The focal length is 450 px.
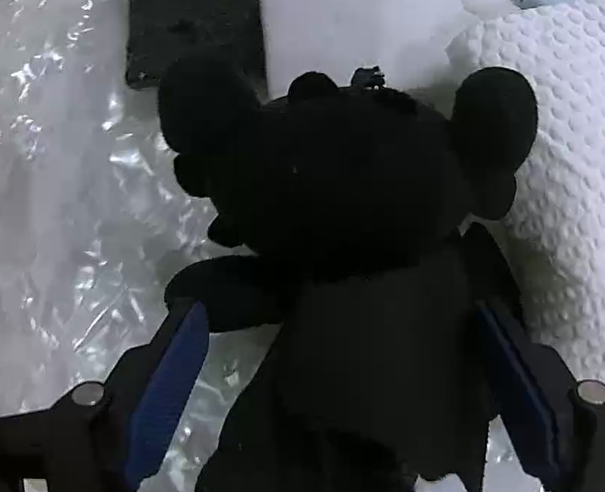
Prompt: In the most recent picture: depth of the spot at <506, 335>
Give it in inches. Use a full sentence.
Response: The distance between the camera and the spot at <506, 335> comes out to 3.5 inches.

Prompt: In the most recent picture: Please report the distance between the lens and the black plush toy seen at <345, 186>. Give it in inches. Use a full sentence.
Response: The range from the camera to the black plush toy seen at <345, 186> is 3.7 inches.

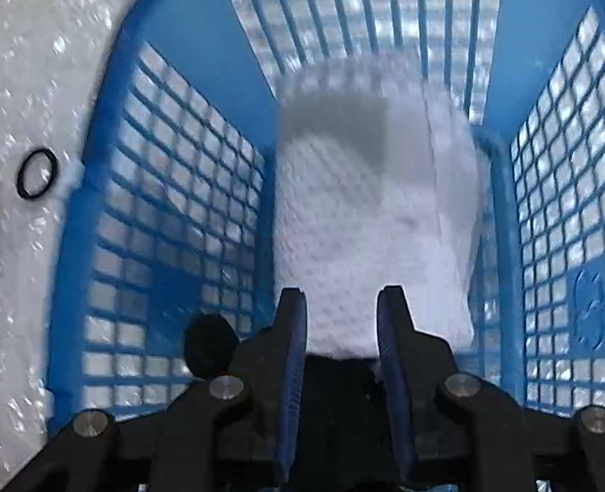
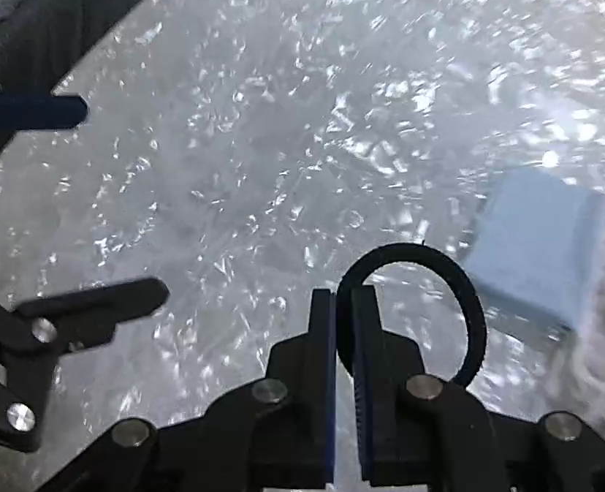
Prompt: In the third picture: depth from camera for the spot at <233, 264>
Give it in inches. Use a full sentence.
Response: The distance from the camera to the spot at <233, 264> is 9.3 inches.

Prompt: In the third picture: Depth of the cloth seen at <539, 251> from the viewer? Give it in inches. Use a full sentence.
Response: Along the camera's viewing axis, the cloth seen at <539, 251> is 7.6 inches out.

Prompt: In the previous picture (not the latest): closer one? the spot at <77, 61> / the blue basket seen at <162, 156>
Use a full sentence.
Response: Of the spot at <77, 61> and the blue basket seen at <162, 156>, the lower depth value goes to the blue basket seen at <162, 156>.

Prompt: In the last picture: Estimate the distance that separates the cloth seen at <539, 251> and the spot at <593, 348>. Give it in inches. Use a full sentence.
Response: A straight line from the cloth seen at <539, 251> to the spot at <593, 348> would be 2.2 inches long.

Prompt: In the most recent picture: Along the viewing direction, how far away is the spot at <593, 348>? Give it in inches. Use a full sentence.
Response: From the lens, the spot at <593, 348> is about 6.6 inches away.

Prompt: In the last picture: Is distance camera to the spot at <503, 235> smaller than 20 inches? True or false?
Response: True.

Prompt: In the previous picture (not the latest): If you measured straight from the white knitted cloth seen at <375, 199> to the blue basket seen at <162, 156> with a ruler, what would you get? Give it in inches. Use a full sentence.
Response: Measured point to point, the white knitted cloth seen at <375, 199> and the blue basket seen at <162, 156> are 3.2 inches apart.

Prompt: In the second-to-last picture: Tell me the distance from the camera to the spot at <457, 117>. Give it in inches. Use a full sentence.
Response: The spot at <457, 117> has a depth from the camera of 7.2 inches.

